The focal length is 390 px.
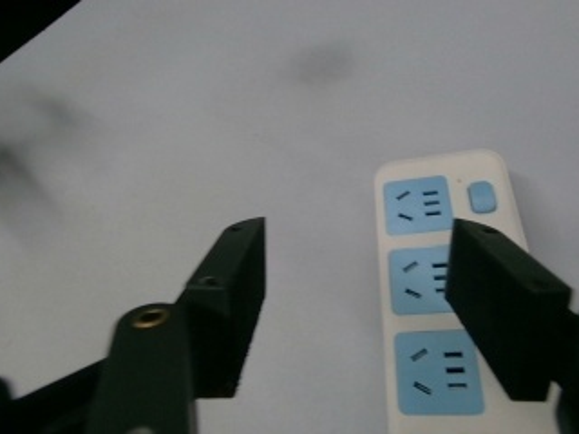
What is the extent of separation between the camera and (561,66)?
0.25 m

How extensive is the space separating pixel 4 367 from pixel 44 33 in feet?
1.48

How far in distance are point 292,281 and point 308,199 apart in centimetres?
5.8

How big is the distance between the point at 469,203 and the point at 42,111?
444 millimetres

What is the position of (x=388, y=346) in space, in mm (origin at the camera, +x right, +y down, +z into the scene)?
(45, 59, 175)

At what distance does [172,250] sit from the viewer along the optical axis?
283mm

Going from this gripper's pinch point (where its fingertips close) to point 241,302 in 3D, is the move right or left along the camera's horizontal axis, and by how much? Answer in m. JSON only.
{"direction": "left", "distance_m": 0.027}

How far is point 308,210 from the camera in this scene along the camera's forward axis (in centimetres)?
26.1

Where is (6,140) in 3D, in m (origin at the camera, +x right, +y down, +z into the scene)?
(-0.296, -0.081, 0.433)

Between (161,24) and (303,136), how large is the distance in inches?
10.54

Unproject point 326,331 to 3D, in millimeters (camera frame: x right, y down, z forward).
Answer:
(21, 64, 217)

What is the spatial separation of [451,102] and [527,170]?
0.239 feet

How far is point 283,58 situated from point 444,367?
11.26 inches

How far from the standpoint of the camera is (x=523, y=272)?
0.07 meters

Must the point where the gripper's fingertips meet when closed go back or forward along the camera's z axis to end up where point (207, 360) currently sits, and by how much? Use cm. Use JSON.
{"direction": "back", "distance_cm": 3.7}

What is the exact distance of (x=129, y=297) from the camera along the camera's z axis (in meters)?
0.28

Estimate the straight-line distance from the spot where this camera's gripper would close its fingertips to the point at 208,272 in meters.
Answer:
0.05

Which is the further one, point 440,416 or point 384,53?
point 384,53

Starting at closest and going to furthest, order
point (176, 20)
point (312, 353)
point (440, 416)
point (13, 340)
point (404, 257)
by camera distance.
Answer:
point (440, 416)
point (404, 257)
point (312, 353)
point (13, 340)
point (176, 20)

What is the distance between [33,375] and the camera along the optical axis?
27.0 cm

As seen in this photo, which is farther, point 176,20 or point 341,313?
point 176,20

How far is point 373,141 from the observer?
0.27 metres

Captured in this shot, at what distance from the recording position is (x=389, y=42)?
0.31 metres

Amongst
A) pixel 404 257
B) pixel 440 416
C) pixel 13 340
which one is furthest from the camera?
pixel 13 340

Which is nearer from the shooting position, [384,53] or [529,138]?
[529,138]

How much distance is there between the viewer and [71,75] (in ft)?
1.50

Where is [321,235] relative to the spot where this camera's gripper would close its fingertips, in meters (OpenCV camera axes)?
(0.003, 0.006, 0.136)
